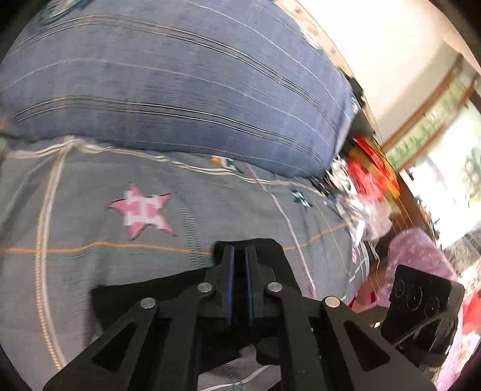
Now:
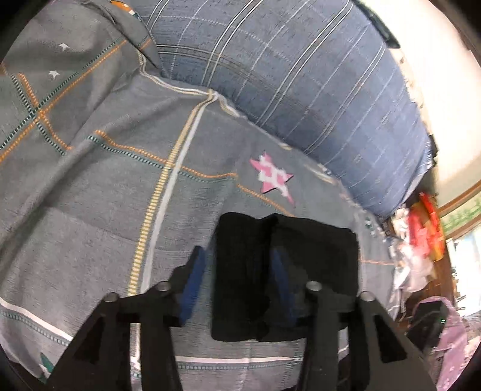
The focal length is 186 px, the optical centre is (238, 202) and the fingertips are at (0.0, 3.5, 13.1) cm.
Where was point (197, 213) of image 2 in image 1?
[71, 294]
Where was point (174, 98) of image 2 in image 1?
[34, 169]
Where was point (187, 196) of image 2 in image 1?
[59, 280]
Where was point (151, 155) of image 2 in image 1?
[23, 249]
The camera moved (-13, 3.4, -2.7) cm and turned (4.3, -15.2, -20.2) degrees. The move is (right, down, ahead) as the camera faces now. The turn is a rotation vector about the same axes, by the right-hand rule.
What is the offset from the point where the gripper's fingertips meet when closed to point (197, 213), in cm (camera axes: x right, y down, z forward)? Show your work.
In image 1: (71, 294)
Lens distortion: too large to triangulate
Depth ≈ 18.6 cm
Right of the camera = (x − centre x) × depth / focal length = (197 − 238) × 18.6 / 186 = -4.1 cm
Down from the camera = (y − centre y) × depth / focal length = (213 − 202) × 18.6 / 186 = 1.1 cm
Offset = (right, down, depth) − fingertips = (-4.1, 1.1, 18.6) − (0.0, 3.5, 13.1) = (-4.1, -2.4, 5.5) cm
Would the fingertips close on that exact spot? no
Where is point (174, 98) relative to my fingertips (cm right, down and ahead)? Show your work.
In image 1: (34, 169)
Lens distortion: too large to triangulate
Depth ≈ 23.2 cm
Right of the camera ≈ -9.5 cm
Down from the camera ≈ -15.3 cm
Offset = (right, down, depth) − fingertips = (-9.5, -15.3, 23.2) − (0.0, 3.5, 13.1) = (-9.5, -18.8, 10.1) cm
Would the fingertips close on that exact spot? no
